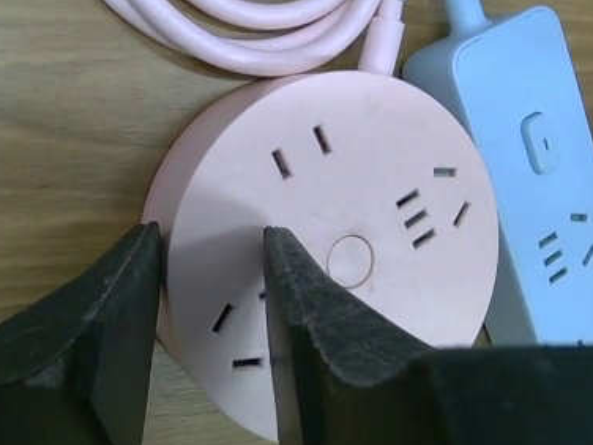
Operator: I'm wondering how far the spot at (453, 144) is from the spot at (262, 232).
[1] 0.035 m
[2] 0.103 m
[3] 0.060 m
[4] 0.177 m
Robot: [3] 0.060 m
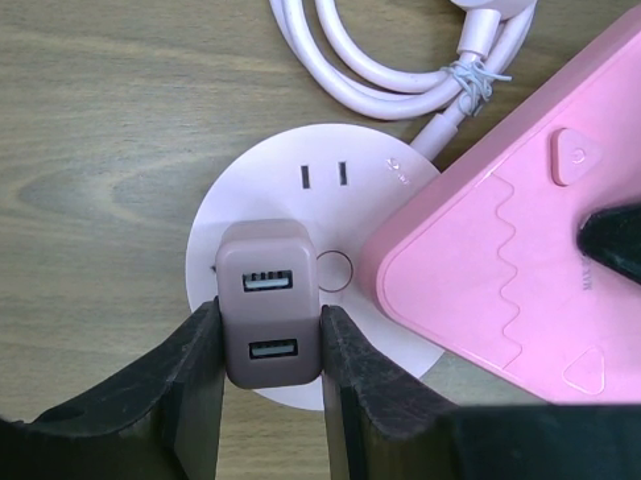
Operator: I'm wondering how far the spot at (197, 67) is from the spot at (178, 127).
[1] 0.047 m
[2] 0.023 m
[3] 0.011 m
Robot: [2] 0.023 m
